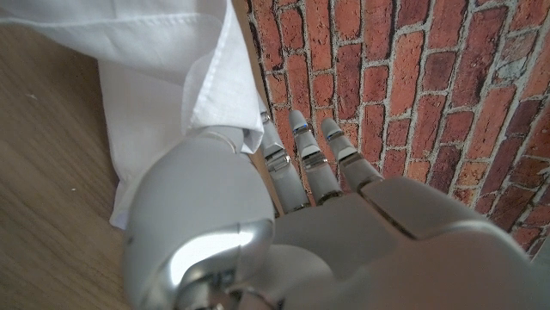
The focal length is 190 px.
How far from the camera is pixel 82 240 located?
0.621ft

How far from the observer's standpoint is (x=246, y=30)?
50.7 centimetres

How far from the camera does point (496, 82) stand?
450 millimetres

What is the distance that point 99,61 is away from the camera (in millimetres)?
195

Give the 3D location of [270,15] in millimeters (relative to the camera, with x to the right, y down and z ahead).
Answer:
(-2, -348, 502)

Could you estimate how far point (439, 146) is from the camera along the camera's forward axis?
557mm

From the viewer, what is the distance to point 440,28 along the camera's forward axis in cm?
42.5

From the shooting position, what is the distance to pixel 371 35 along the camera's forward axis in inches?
18.26

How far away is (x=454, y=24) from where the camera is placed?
41.6 cm

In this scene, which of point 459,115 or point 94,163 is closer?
point 94,163

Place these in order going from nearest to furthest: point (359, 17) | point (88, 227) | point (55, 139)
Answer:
1. point (55, 139)
2. point (88, 227)
3. point (359, 17)

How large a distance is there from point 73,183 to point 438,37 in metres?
0.680

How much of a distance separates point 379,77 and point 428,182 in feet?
1.227

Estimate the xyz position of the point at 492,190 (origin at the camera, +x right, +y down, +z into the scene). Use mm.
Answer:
(681, 87, 588)

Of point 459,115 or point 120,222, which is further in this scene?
point 459,115

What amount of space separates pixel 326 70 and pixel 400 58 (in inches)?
6.82

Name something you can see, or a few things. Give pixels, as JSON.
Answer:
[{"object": "hemmed cloth", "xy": [163, 52]}]

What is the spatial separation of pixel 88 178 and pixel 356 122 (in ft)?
1.986
